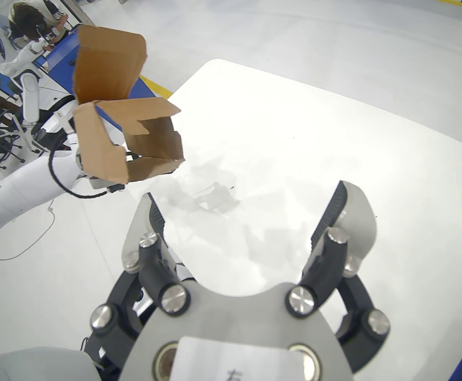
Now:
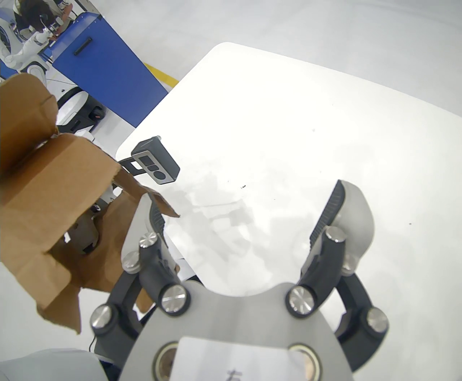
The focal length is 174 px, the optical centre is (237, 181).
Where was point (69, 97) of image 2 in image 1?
[61, 106]
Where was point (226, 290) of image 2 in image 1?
[216, 285]
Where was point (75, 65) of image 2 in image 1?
[71, 74]
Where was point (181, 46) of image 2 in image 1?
[174, 59]
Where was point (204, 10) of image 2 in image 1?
[198, 27]
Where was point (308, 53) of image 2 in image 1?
[294, 69]
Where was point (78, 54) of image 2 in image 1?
[75, 64]
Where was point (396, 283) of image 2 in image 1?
[369, 272]
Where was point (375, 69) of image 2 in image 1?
[355, 84]
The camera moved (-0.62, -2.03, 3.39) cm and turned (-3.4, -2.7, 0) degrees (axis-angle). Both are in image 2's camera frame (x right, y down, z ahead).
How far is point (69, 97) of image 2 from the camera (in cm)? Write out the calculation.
In image 1: (61, 106)
Lens distortion: too large to triangulate
Depth ≈ 183.6 cm
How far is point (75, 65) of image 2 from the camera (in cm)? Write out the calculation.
In image 1: (71, 74)
Lens distortion: too large to triangulate
Depth ≈ 90.1 cm
